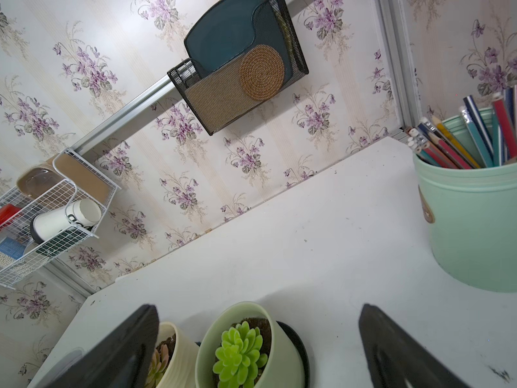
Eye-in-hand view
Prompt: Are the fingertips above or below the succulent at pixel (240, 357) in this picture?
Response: Above.

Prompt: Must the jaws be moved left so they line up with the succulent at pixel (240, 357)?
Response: Yes.

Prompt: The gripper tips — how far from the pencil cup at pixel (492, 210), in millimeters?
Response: 236mm.

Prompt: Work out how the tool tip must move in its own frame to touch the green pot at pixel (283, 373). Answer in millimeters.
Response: Right: 29mm / down: 165mm / forward: 59mm.

